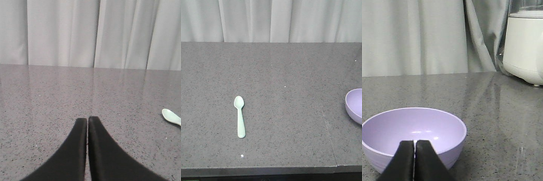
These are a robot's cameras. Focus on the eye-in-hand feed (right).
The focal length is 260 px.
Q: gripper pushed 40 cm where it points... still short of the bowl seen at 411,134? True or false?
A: false
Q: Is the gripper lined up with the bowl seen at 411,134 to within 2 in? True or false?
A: false
